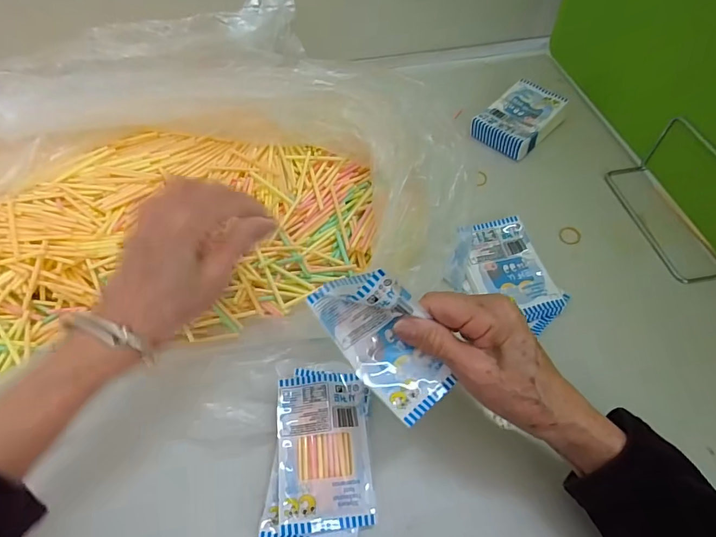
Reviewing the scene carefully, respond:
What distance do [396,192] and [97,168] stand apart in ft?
0.94

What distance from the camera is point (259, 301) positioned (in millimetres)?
374

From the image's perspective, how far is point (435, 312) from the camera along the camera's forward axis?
0.890 feet

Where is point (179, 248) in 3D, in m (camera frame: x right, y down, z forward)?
(-0.100, -0.011, 0.242)

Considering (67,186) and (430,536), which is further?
(67,186)

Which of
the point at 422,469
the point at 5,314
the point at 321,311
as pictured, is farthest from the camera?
the point at 5,314

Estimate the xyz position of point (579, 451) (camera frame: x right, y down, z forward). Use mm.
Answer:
(130, 107, 253)

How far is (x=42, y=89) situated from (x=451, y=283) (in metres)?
0.43

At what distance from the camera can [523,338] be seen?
0.25 m

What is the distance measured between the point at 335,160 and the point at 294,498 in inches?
12.11

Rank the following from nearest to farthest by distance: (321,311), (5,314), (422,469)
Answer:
(321,311) < (422,469) < (5,314)

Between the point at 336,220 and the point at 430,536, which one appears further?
the point at 336,220

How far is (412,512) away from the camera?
0.30 metres

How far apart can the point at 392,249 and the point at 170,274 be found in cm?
17.1

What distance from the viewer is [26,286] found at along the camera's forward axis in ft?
1.17

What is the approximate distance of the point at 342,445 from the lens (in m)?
0.32

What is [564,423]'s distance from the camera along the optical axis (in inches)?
9.82

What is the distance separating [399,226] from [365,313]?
3.94 inches

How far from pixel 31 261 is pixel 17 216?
0.145 feet

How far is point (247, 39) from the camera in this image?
45.6cm

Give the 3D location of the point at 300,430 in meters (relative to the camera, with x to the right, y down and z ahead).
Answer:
(-0.042, 0.119, 0.317)

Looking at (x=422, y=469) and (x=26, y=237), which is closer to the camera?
(x=422, y=469)

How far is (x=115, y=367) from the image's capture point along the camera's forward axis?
0.22 m
